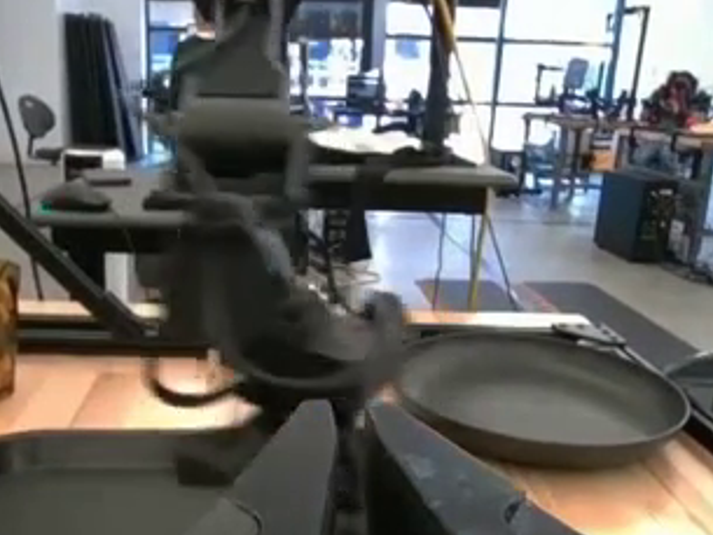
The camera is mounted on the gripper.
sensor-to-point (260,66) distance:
1.6 ft
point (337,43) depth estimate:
15.0 ft
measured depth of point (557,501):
1.8 ft
